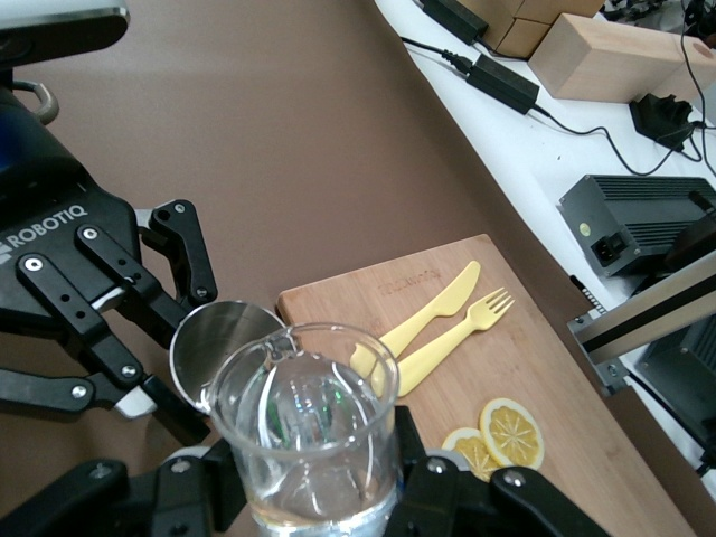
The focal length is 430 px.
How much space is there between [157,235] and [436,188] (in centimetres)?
34.5

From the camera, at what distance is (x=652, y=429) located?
1.370ft

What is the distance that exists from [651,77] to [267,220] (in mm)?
768

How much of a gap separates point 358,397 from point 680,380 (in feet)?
1.453

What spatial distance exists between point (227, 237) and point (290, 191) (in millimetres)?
84

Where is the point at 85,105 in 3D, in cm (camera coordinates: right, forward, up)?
(-25.8, 40.2, 15.4)

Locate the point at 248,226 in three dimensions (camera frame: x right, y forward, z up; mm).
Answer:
(-101, 390, 39)

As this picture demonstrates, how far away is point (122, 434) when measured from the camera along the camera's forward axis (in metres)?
0.276

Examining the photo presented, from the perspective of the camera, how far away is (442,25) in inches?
29.01

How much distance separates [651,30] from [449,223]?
0.664 m

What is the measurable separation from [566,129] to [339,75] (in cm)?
38.3

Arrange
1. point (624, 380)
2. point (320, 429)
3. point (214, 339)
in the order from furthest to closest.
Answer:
point (624, 380) → point (214, 339) → point (320, 429)

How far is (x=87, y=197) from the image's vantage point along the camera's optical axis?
0.206m

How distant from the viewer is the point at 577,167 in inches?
25.12

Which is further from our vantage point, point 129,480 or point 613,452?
point 613,452

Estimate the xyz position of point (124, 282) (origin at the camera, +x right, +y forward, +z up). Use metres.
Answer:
(-0.107, 0.195, -0.006)

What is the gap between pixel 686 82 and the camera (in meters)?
0.798

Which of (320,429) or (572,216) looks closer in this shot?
(320,429)

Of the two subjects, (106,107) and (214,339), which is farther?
(106,107)

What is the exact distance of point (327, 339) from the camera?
0.152 m

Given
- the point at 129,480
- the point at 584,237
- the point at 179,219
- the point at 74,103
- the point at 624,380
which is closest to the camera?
the point at 129,480

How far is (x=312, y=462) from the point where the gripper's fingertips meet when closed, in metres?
0.050

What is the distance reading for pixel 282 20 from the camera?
0.582 meters

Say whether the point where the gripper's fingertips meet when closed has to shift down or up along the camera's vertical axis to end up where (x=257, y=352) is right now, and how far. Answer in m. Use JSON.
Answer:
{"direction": "up", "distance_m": 0.032}

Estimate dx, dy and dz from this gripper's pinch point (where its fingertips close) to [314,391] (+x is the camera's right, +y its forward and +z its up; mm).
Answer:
(-5, -18, 19)

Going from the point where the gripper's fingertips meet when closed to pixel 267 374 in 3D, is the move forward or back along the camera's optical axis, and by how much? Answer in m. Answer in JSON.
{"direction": "back", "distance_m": 0.018}

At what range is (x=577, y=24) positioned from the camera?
0.694 m
